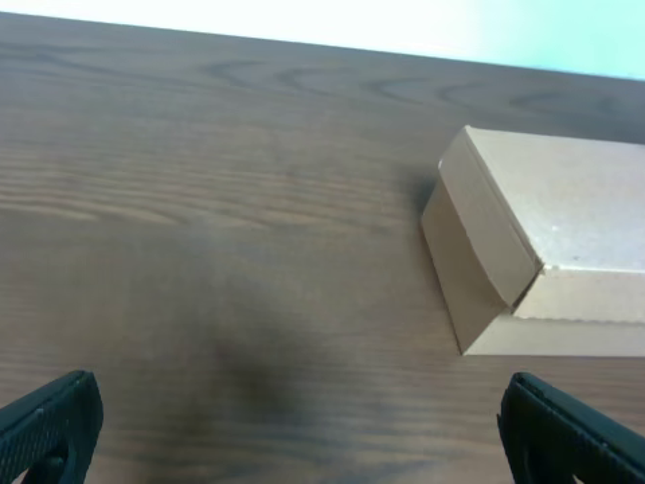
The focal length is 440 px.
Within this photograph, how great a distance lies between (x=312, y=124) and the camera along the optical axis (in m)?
0.47

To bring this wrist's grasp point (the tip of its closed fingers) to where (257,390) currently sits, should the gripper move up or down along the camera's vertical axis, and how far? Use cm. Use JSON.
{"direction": "down", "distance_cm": 5.9}

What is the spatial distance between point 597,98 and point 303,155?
46.3cm

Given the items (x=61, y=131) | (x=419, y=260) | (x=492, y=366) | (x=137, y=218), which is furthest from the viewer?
(x=61, y=131)

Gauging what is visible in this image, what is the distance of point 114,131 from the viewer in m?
0.41

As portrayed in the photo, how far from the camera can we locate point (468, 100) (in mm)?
561

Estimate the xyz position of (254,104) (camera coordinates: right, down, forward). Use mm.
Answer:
(-75, -151, 476)

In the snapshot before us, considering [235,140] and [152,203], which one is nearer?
[152,203]

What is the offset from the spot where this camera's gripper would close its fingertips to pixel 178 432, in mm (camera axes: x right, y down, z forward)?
(-77, 75, 149)

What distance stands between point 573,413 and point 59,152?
1.389ft

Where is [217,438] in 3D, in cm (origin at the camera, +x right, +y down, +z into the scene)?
(-6.1, 11.3, 24.6)

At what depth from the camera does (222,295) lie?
310 mm

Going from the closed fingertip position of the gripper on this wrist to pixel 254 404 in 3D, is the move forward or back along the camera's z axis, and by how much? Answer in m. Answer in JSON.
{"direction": "forward", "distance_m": 0.168}

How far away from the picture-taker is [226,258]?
0.33m

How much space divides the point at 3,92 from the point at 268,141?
27.2 centimetres

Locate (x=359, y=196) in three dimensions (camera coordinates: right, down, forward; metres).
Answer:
(0.033, -0.041, 0.405)

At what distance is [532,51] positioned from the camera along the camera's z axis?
64.4cm

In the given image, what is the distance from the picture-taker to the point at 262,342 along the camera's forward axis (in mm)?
291

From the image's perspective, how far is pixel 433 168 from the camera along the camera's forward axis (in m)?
0.45

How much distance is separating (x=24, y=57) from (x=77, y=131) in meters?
0.16

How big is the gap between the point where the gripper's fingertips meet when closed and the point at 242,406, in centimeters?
18.3

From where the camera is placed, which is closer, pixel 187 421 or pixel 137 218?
pixel 187 421

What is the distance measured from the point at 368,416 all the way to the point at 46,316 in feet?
0.71

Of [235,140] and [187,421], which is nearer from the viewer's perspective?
[187,421]

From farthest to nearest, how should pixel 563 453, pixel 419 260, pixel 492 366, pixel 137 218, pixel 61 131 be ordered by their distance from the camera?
pixel 61 131, pixel 419 260, pixel 137 218, pixel 492 366, pixel 563 453

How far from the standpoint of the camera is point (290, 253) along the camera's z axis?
346mm

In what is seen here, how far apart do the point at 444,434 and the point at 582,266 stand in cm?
12.8
